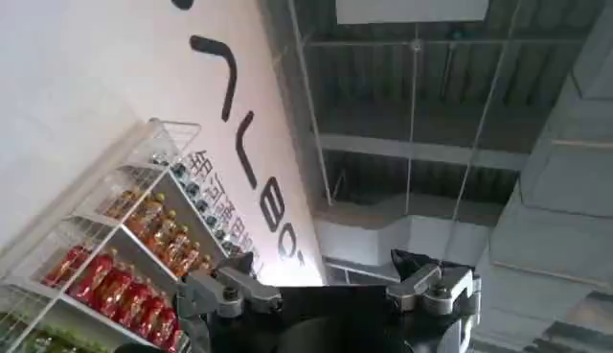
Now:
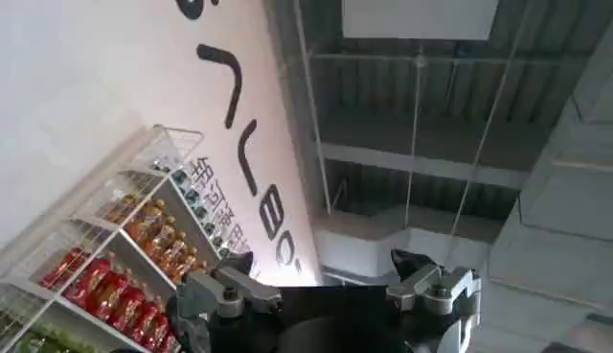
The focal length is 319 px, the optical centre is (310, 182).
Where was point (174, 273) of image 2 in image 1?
[178, 268]
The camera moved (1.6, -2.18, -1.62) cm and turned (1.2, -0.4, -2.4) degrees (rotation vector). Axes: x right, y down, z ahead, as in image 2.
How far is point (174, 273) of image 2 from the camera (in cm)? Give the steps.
Same point in image 1: (178, 268)
Lens distortion: small
Without the rotation = (178, 268) rotated by (-1.2, 0.4, 2.4) degrees = (176, 269)
Disparity in y = 269 - 273 = -4 px, too small to triangulate
Depth by eye ≈ 149.3 cm
